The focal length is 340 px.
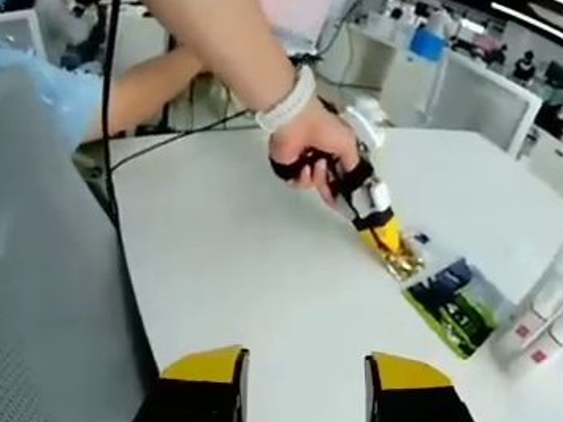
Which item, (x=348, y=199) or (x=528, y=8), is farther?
(x=528, y=8)

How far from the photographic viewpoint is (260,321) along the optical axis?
30.6cm

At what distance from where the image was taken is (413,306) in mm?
355

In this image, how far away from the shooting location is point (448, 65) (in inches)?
42.82

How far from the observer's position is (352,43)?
3.324 meters

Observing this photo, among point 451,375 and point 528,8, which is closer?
point 451,375

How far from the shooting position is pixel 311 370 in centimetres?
27.3

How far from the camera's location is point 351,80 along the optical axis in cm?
359.5

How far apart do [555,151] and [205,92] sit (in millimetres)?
2505

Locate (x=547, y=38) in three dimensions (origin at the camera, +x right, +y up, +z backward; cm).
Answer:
(408.0, 264.2, -343.9)

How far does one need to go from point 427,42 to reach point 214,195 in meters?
2.935

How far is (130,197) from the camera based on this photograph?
400 millimetres

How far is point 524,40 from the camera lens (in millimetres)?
3782

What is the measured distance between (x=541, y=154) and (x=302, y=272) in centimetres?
227.5

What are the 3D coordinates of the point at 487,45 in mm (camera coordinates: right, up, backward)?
(3334, 2696, -4229)

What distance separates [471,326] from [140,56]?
178.0cm

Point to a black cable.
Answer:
(111, 40)

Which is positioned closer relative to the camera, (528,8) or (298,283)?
(298,283)
